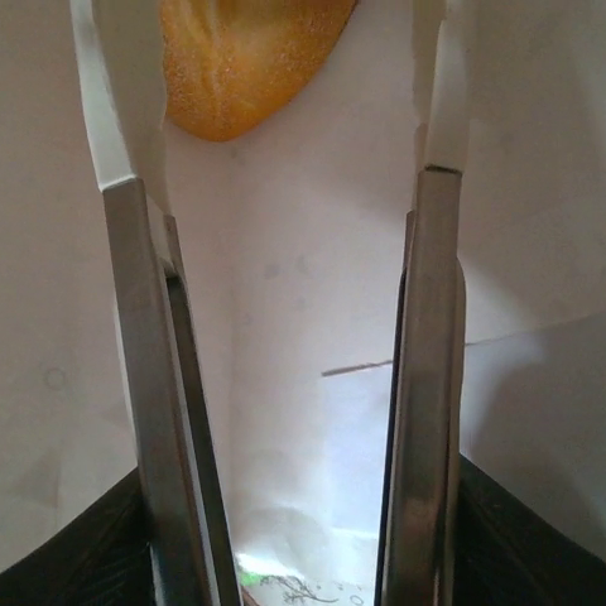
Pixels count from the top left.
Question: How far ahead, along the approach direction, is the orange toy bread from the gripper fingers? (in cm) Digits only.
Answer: 15.5

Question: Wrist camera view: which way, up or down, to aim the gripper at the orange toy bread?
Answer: up

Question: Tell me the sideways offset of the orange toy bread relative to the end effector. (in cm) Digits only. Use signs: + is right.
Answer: -0.5

